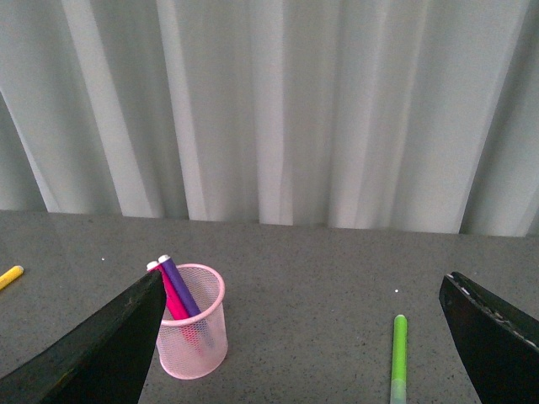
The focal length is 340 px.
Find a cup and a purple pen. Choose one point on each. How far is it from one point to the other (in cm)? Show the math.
Cup: at (195, 337), depth ≈ 33.9 cm
Purple pen: at (181, 285), depth ≈ 36.7 cm
Offset in the image plane ≈ 5.1 cm
Depth offset = 36.7 − 33.9 = 2.8 cm
Total distance = √(offset in the image plane² + depth offset²) = √(5.1² + 2.8²) = 5.8 cm
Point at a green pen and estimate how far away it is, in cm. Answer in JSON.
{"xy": [397, 358], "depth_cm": 37.9}
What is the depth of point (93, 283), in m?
0.510
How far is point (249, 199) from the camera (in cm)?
69.5
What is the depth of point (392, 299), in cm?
47.4
